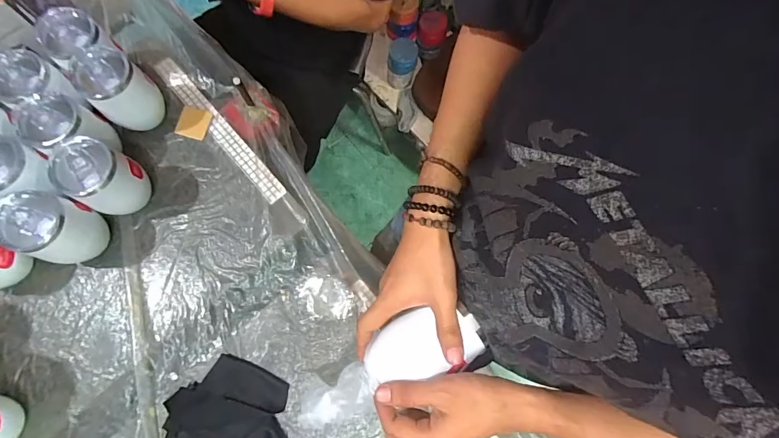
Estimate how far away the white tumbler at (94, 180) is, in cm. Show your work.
Edge pixels: (53, 151), (149, 201)
Physical size ≈ 15.1 cm
Apparent size = √((149 − 53)² + (201 − 151)²) = 108 px
Focal length ≈ 400 px
Distance from the camera = focal length × physical size ÷ apparent size = 400 × 15.1 ÷ 108 = 55.9 cm
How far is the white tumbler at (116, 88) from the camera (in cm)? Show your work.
Edge pixels: (80, 51), (156, 127)
Physical size ≈ 15.9 cm
Apparent size = √((156 − 80)² + (127 − 51)²) = 107 px
Distance from the camera = focal length × physical size ÷ apparent size = 400 × 15.9 ÷ 107 = 59.4 cm
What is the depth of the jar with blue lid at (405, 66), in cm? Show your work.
Edge pixels: (406, 37), (398, 89)
Physical size ≈ 17.3 cm
Apparent size = √((406 − 398)² + (89 − 37)²) = 53 px
Distance from the camera = focal length × physical size ÷ apparent size = 400 × 17.3 ÷ 53 = 130.6 cm
